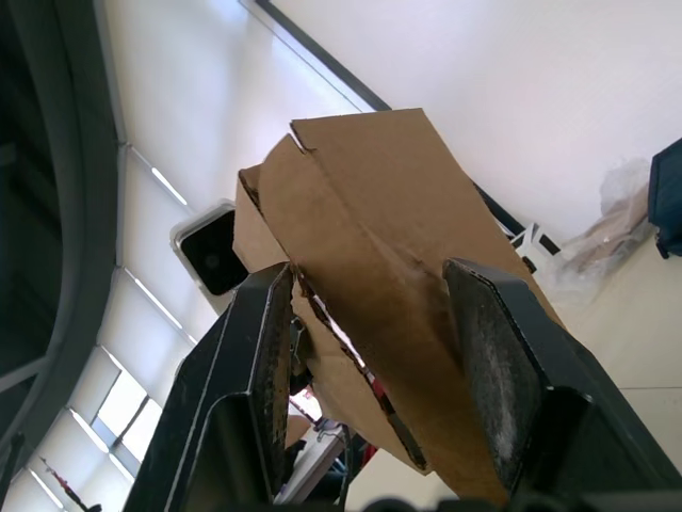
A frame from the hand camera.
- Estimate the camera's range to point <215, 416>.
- Depth: 2.3 inches.
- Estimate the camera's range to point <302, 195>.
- Depth: 4.0 inches.
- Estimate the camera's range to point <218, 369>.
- Depth: 2.5 inches.
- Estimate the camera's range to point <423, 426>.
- Depth: 3.8 inches.
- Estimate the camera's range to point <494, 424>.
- Depth: 2.9 inches.
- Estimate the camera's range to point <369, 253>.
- Depth: 3.7 inches.
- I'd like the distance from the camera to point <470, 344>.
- Roughly 3.3 inches.
